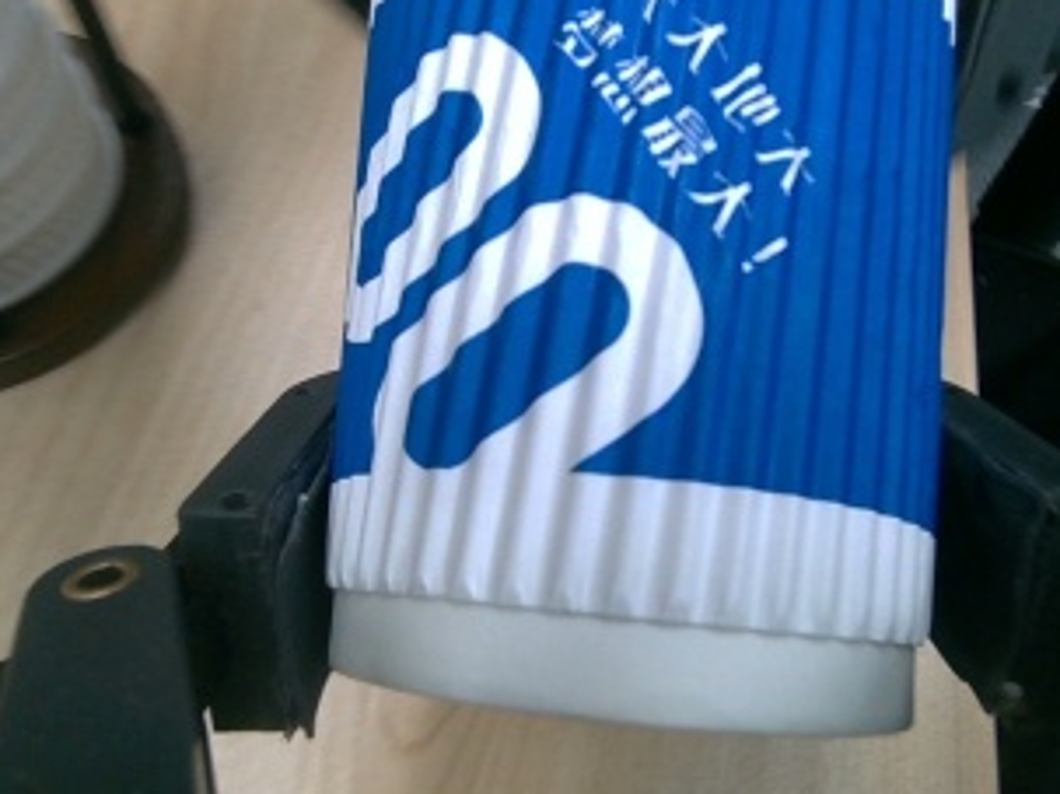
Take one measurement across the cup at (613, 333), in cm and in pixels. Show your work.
Actual size ≈ 5.4 cm
Edges: (346, 323), (937, 347)
Size in the image = √((937 − 346)² + (347 − 323)²) = 591 px
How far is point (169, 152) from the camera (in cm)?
18.9
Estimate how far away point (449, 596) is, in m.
0.060
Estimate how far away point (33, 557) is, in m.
0.155
